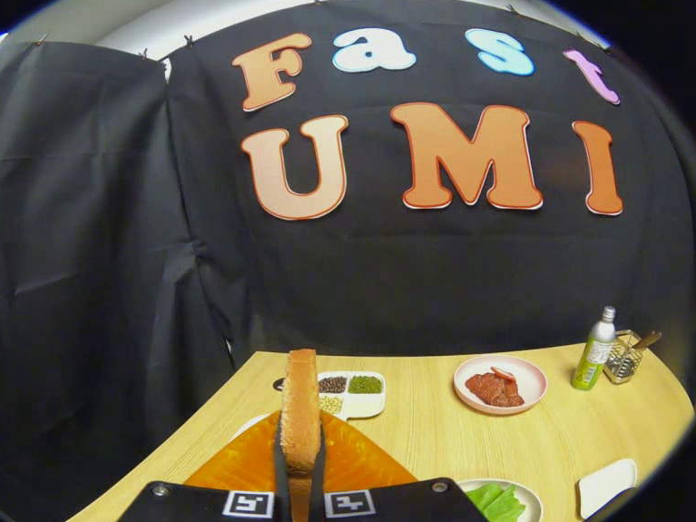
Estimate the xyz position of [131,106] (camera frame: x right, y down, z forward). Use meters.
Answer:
(-0.666, -0.622, 0.653)

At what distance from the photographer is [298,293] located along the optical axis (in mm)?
900

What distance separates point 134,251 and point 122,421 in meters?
0.591

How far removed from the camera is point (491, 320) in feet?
2.437

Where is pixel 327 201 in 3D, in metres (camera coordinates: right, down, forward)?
(-0.053, -0.186, 0.802)

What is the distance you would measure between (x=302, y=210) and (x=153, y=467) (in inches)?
31.12

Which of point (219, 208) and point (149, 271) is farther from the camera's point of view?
point (219, 208)

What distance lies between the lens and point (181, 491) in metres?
0.048

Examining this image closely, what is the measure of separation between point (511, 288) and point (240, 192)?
33.64 inches

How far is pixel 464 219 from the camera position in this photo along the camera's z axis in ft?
2.338

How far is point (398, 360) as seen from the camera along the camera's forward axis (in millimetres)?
696

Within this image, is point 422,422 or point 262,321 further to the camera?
point 262,321

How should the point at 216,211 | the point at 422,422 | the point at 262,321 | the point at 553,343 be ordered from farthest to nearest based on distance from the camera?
the point at 262,321
the point at 216,211
the point at 553,343
the point at 422,422

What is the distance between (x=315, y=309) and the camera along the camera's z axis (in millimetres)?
893

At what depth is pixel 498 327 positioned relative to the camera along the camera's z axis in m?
0.739

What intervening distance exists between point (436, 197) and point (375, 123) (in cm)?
27.3

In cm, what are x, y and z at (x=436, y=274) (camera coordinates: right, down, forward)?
(23.4, 3.7, 76.5)

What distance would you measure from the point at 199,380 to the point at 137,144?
36.70 inches

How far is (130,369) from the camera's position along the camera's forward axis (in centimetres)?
62.0

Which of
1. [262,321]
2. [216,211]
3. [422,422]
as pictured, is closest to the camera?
[422,422]

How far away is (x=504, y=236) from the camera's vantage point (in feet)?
2.268

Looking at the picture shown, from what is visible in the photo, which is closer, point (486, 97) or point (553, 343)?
point (486, 97)

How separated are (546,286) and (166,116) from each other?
1.346 metres
